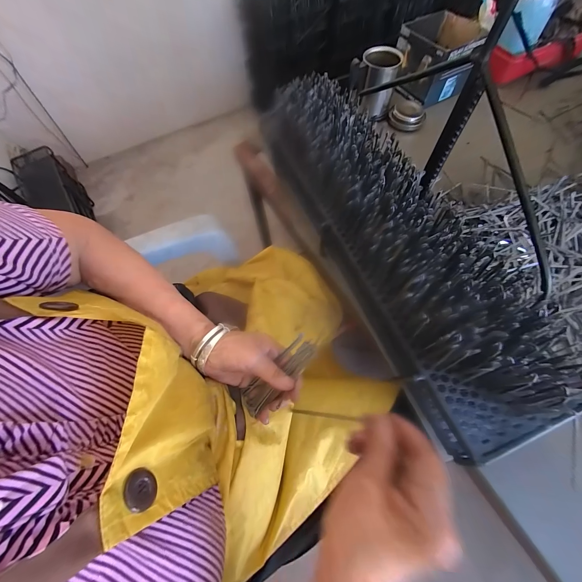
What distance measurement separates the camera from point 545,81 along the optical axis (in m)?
0.57

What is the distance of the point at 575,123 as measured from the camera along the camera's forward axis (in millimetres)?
510

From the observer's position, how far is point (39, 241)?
0.23 m

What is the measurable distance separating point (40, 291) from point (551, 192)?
0.69 m

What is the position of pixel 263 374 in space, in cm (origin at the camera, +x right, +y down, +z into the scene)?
(-3.0, 8.9, 26.9)

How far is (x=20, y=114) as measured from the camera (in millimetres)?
892

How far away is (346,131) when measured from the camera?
1.228 feet

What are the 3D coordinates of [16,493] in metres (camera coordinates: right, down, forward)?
(-0.136, 0.100, 0.125)

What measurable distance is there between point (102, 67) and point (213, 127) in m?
0.47

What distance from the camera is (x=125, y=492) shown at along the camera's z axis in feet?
0.55

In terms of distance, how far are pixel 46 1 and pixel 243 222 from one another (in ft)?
3.04

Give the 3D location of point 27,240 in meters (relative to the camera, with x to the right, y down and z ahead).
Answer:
(-0.230, -0.044, 0.221)

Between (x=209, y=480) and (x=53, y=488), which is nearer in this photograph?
(x=53, y=488)

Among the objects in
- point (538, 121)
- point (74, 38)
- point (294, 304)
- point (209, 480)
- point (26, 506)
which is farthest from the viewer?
point (74, 38)

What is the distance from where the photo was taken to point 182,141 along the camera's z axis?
51.50 inches

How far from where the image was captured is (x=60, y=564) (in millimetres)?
127

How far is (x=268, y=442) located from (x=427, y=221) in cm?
31.4

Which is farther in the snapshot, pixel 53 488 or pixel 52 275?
pixel 52 275

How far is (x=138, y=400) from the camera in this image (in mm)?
179

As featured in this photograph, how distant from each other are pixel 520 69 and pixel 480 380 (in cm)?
72.6

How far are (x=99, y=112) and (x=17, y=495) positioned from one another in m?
1.63

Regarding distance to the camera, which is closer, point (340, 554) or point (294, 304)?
point (340, 554)

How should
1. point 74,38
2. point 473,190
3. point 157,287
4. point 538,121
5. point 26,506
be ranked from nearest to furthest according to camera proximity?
point 26,506
point 157,287
point 473,190
point 538,121
point 74,38
